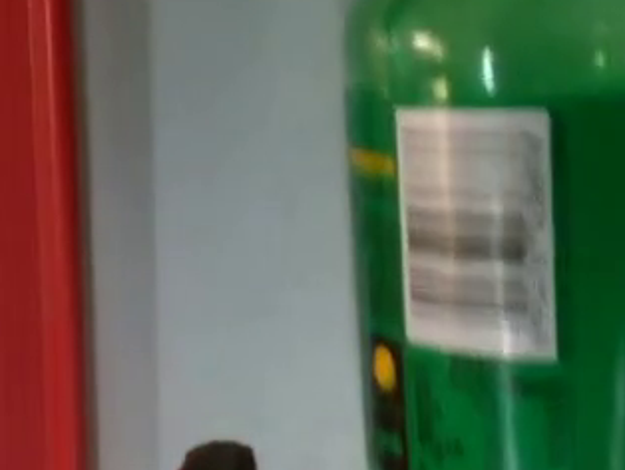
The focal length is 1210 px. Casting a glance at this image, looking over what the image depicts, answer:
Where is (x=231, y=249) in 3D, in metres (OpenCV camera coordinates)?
(-0.015, 0.003, 0.227)

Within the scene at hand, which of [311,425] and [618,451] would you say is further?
[311,425]

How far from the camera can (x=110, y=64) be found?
0.728 feet

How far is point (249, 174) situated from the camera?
8.82 inches

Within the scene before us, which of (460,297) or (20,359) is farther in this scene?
(20,359)

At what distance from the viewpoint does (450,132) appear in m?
0.167

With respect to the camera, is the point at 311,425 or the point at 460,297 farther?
the point at 311,425

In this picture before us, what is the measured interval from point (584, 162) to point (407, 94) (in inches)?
1.07

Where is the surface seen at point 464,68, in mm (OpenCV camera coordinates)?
(21, -23, 166)

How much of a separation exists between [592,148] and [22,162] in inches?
4.30

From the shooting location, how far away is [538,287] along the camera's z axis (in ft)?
0.537

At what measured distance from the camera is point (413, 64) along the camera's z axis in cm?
17.1

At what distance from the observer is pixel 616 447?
16.7cm

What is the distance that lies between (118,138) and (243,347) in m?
0.046

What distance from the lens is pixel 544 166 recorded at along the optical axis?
0.161m

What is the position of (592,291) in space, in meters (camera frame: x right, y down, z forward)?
(0.037, 0.008, 0.163)

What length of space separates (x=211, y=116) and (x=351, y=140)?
0.041 meters

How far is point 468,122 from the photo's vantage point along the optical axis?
0.165m

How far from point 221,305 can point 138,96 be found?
0.042m

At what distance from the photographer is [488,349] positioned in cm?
16.9

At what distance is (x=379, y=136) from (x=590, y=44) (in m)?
0.034
